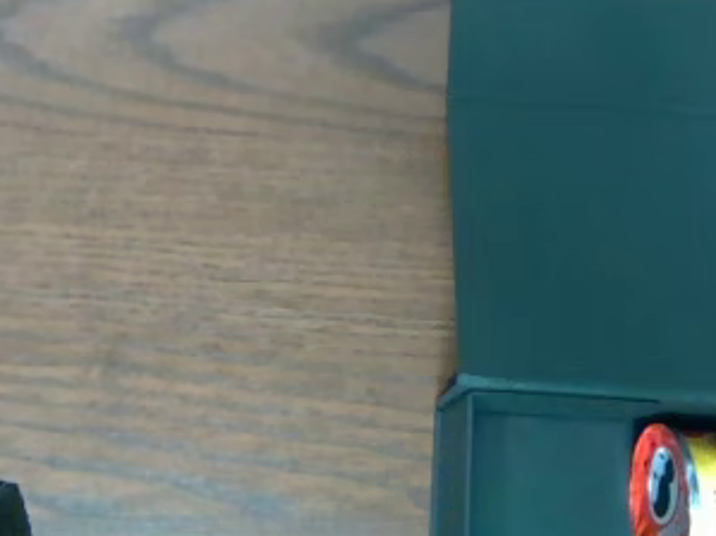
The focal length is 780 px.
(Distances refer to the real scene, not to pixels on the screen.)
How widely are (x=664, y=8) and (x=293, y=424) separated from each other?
1.008ft

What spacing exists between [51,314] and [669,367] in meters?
0.29

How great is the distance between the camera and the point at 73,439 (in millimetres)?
373

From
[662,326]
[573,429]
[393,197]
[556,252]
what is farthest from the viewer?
[393,197]

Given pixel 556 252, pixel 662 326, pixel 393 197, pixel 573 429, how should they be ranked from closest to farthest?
pixel 662 326
pixel 556 252
pixel 573 429
pixel 393 197

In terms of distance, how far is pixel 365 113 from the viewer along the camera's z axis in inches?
16.36

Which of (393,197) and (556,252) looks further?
(393,197)

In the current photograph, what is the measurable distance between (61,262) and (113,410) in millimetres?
80

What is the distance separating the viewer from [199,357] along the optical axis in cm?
38.4

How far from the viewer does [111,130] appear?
1.351ft

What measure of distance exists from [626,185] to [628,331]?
3.51 inches

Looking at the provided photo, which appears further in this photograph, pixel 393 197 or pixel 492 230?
pixel 393 197

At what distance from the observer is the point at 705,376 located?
0.30 meters

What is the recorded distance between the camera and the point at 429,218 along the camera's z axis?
402 millimetres

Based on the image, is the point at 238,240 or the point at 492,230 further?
the point at 238,240

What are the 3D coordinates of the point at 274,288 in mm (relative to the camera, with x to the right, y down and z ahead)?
(-42, 10, 392)

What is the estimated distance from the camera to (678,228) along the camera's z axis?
0.36 m

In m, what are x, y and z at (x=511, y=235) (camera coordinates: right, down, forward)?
(0.069, -0.015, 0.350)

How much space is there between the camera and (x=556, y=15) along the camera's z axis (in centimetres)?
42.9

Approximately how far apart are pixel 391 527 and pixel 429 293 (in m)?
0.11

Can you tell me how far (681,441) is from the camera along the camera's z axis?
1.045ft

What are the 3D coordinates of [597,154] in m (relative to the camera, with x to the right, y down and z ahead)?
(0.121, -0.057, 0.388)

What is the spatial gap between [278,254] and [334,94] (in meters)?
0.09
